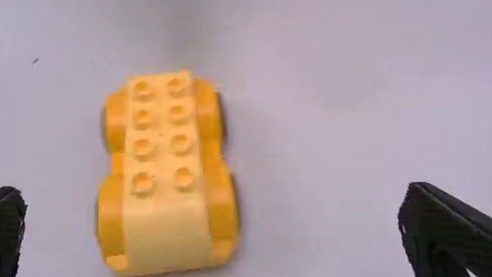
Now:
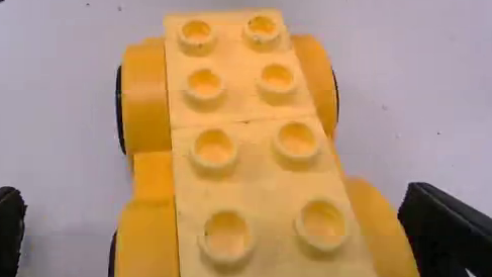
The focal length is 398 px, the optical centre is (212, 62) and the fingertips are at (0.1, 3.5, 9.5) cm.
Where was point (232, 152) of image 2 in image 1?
[151, 148]
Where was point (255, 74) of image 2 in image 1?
[167, 110]
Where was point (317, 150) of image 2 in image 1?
[190, 146]
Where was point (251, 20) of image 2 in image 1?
[170, 80]
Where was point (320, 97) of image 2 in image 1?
[205, 120]
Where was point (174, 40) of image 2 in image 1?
[130, 93]
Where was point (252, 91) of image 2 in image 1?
[165, 119]
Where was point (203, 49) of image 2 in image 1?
[143, 97]
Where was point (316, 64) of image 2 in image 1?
[206, 106]
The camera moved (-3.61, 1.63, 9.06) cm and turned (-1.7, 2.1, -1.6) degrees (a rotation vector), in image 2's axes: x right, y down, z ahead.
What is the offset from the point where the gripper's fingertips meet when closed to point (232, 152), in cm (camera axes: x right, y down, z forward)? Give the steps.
In image 1: (151, 148)
Lens distortion: small
With the camera's turn undone = (151, 148) rotated by (1.7, -2.1, 1.6) degrees = (134, 134)
Parallax in x = 134 - 232 = -98 px
Pixels from centre = 134 - 212 = -78 px
Depth = (focal length × move right - pixels from centre × move ahead) / parallax = (398 × (-3.61) - (-78) × 9.06) / (-98) = (-1436.78 - (-706.68)) / (-98) = -730.1 / (-98) = 7.5 cm
Right of the camera = (x - centre x) × depth / focal length = (232 - 212) × 7.5 / 398 = 0.4 cm
Down from the camera = (y - centre y) × depth / focal length = (152 - 62) × 7.5 / 398 = 1.7 cm
Offset = (right, down, depth) - fingertips = (0.4, 1.7, 7.5) - (0.1, 3.5, 9.5) = (0.3, -1.8, -2.0) cm
If I closed now, would that point be between the fingertips? no
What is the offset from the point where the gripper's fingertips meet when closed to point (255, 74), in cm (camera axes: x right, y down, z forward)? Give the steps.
In image 1: (167, 110)
Lens distortion: small
With the camera's turn undone = (167, 110) rotated by (1.7, -2.1, 1.6) degrees = (151, 97)
Parallax in x = 151 - 255 = -104 px
Pixels from centre = 151 - 212 = -61 px
Depth = (focal length × move right - pixels from centre × move ahead) / parallax = (398 × (-3.61) - (-61) × 9.06) / (-104) = (-1436.78 - (-552.66)) / (-104) = -884.12 / (-104) = 8.5 cm
Right of the camera = (x - centre x) × depth / focal length = (255 - 212) × 8.5 / 398 = 0.9 cm
Down from the camera = (y - centre y) × depth / focal length = (74 - 62) × 8.5 / 398 = 0.3 cm
Offset = (right, down, depth) - fingertips = (0.9, 0.3, 8.5) - (0.1, 3.5, 9.5) = (0.8, -3.2, -1.0) cm
If I closed now, would that point be between the fingertips? no
